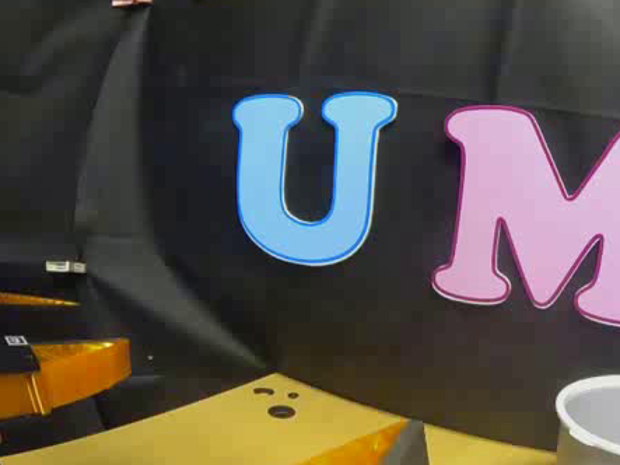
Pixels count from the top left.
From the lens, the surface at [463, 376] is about 22.7 inches away.
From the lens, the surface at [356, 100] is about 23.6 inches away.
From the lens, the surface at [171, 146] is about 35.3 inches away.
